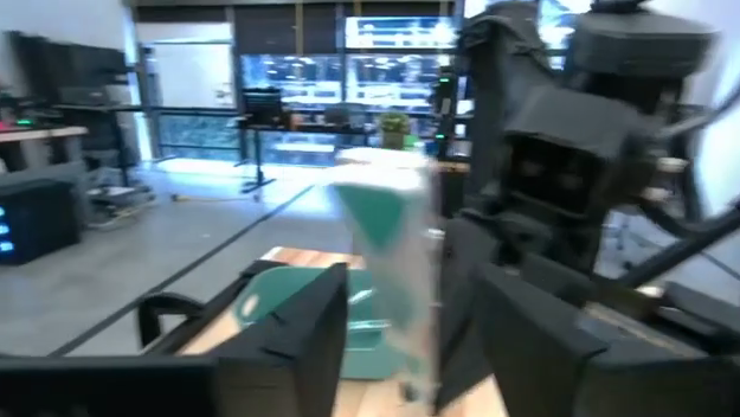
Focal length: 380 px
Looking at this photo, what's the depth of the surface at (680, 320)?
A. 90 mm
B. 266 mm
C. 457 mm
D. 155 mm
D
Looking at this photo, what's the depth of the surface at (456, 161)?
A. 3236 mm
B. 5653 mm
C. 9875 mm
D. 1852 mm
D
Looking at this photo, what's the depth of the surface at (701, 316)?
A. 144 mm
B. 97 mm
A
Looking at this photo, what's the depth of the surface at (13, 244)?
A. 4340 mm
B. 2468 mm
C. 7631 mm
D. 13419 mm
B
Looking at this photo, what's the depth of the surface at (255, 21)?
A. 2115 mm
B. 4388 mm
B
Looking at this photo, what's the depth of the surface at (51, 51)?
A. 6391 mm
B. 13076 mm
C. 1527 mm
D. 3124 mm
D
